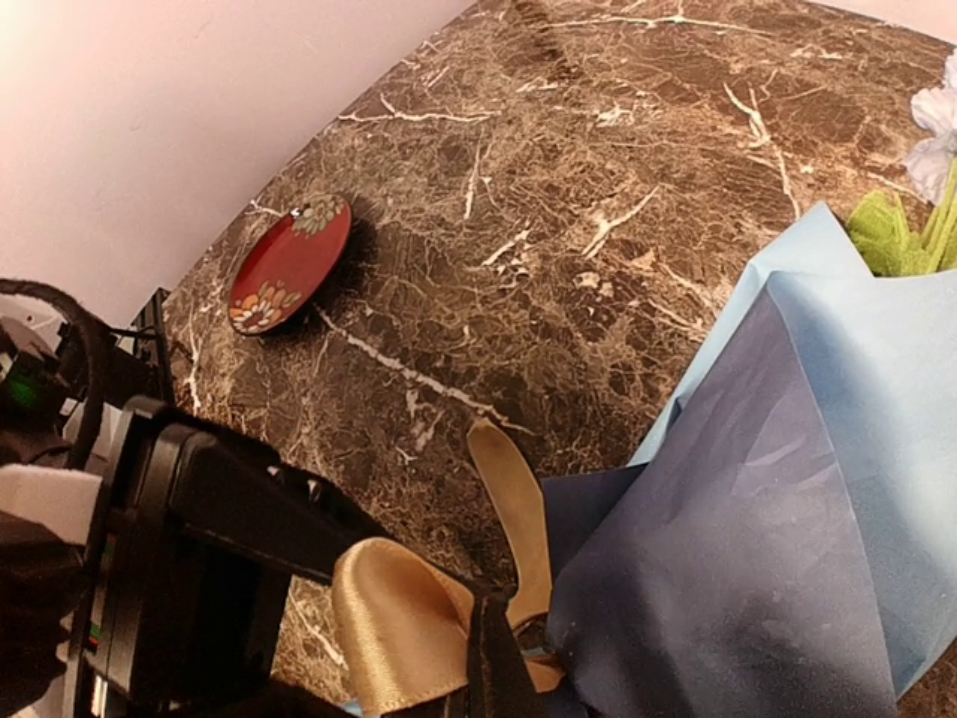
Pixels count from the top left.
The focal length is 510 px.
Do I correct left or right to get aligned with the light-blue paper at <875, 340>?
right

how far do my fingers have to go to hit the tan ribbon at <404, 614>, each way
9 mm left, 22 mm up, 15 mm back

How far is the light-blue paper at <875, 340> from the tool's pointing line, up or down, in the wrist camera image?
40 mm up

How much does the wrist need to advance for the fingertips to be even with the light-blue paper at <875, 340>?
~50 mm

